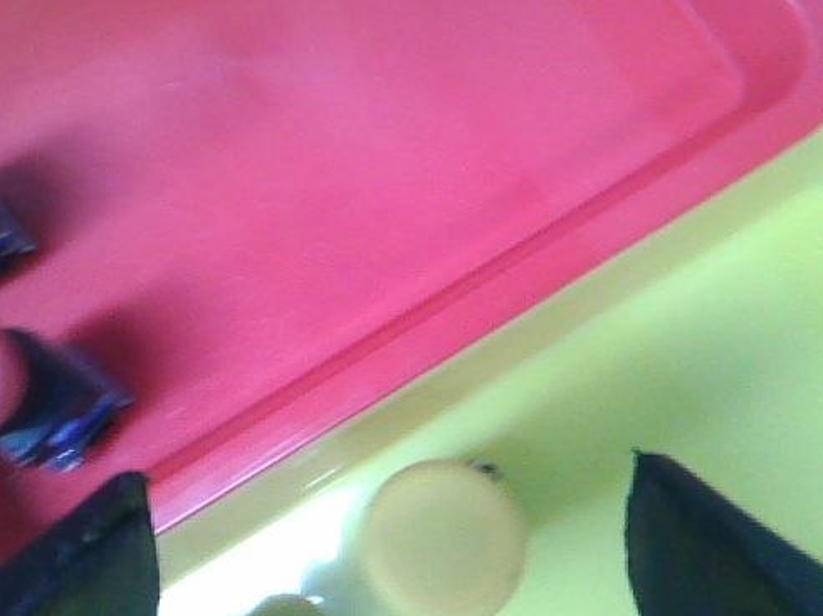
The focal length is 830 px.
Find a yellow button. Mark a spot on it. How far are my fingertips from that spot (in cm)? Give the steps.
Where the fingertips would meet: pixel (403, 528), depth ≈ 11.7 cm
Yellow button: pixel (445, 526), depth ≈ 18.8 cm
Ahead = object depth - fingertip depth = 18.8 - 11.7 = 7.1 cm
Right of the fingertips ≈ 1.1 cm
Down from the fingertips ≈ 1.9 cm
Straight-line distance = √(ahead² + right² + down²) = √(7.1² + 1.1² + 1.9²) = 7.4 cm
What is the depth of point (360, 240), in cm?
28.0
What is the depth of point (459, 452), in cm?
26.3
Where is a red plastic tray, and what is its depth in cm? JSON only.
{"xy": [299, 151], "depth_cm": 28.8}
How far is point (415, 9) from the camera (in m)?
0.29
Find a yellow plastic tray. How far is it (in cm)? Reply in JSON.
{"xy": [748, 346], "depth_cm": 26.1}
